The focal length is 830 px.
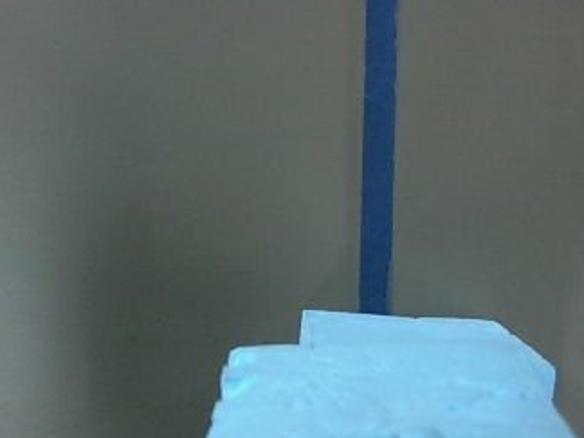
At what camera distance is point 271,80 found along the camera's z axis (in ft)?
0.826

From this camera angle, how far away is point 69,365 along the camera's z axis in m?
0.260

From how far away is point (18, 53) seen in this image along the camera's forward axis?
0.251 meters

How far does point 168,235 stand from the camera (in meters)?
0.256

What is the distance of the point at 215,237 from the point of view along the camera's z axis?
256mm

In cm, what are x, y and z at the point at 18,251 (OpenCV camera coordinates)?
(-8.3, 1.0, 25.7)

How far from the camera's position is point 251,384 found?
0.155m

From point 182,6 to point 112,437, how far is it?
134mm

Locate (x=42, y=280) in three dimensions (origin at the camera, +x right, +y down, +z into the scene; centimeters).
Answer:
(-7.6, 1.9, 25.8)

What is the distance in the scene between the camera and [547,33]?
0.250 meters

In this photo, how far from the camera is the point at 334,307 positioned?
0.258 m

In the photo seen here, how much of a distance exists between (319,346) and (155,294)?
100 mm

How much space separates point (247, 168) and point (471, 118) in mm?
70

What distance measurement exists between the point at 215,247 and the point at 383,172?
0.056 m

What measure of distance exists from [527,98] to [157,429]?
6.04 inches

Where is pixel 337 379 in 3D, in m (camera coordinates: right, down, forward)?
(0.009, 0.030, 0.154)

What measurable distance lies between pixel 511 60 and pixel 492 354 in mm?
118

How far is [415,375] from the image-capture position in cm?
15.5
